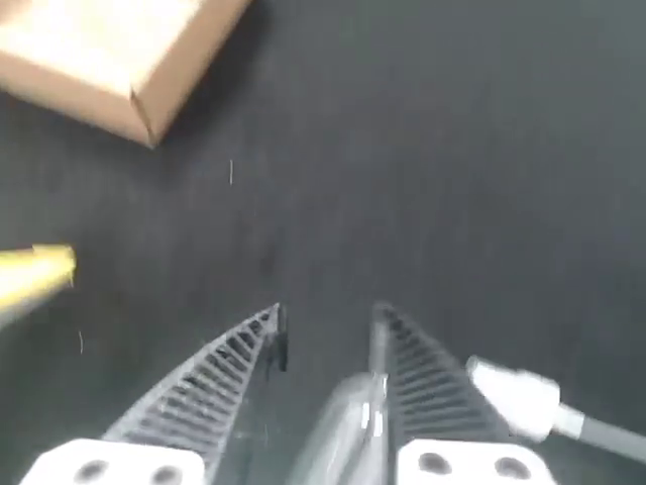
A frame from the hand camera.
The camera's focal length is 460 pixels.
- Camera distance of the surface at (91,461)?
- 7.3 centimetres
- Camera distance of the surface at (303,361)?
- 23.4 centimetres
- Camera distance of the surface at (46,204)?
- 25.0 centimetres
